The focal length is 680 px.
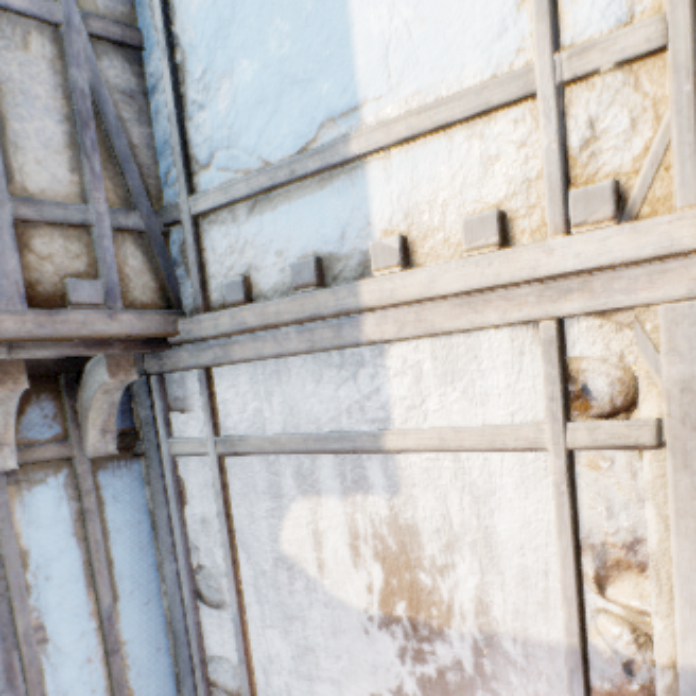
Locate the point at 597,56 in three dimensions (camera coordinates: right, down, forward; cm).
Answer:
(80, -89, 224)

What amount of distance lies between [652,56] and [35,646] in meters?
3.87

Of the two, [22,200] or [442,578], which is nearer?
[442,578]

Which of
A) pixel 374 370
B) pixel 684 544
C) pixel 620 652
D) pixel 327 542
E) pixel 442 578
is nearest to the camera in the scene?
pixel 684 544

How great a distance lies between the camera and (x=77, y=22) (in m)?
3.66

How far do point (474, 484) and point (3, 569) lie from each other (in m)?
2.57

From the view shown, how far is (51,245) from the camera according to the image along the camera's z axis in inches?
136

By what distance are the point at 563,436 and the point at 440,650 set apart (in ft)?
3.75

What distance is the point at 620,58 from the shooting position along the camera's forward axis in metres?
2.18

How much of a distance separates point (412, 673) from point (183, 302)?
2239 millimetres

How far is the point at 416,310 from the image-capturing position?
271 centimetres

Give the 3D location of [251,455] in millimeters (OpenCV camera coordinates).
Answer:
(-470, 564, 3453)

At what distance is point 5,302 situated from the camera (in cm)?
324

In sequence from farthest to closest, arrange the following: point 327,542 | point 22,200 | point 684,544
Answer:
point 22,200 > point 327,542 > point 684,544

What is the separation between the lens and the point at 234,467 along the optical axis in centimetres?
360

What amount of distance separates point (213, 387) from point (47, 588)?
4.74 ft

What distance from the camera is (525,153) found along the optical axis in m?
2.44

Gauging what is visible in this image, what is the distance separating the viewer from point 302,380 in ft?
10.6

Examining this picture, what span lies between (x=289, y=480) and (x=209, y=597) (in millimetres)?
1055

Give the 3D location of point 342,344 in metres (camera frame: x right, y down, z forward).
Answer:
(-0.01, 0.01, 2.99)

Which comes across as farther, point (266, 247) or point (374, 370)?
point (266, 247)

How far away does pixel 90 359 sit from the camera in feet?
13.2

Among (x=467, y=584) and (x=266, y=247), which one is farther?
(x=266, y=247)
